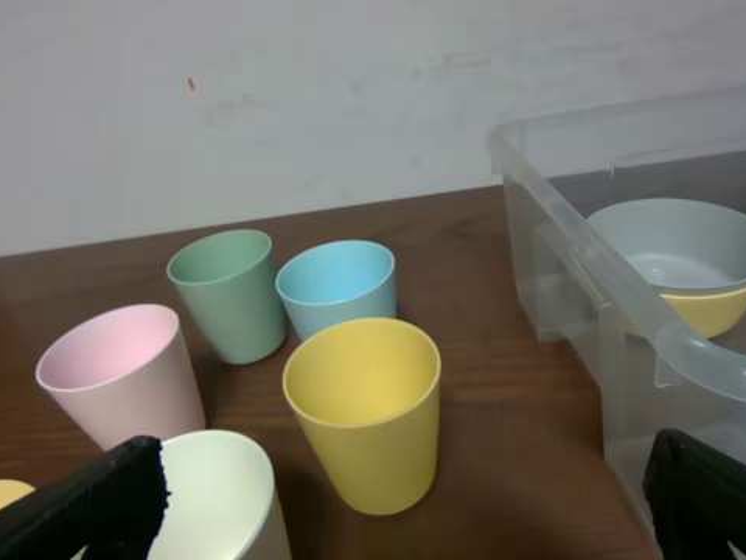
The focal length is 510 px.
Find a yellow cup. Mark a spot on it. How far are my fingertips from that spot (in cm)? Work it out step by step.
Where the fingertips would meet: at (390, 460), depth ≈ 9.5 cm
Yellow cup: at (362, 372), depth ≈ 28.5 cm
Ahead = object depth - fingertip depth = 28.5 - 9.5 = 19.0 cm
Right of the fingertips ≈ -1.7 cm
Down from the fingertips ≈ 1.8 cm
Distance = √(ahead² + right² + down²) = √(19.0² + (-1.7)² + 1.8²) = 19.2 cm
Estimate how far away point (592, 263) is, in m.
0.199
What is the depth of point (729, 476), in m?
0.070
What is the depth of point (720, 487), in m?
0.069
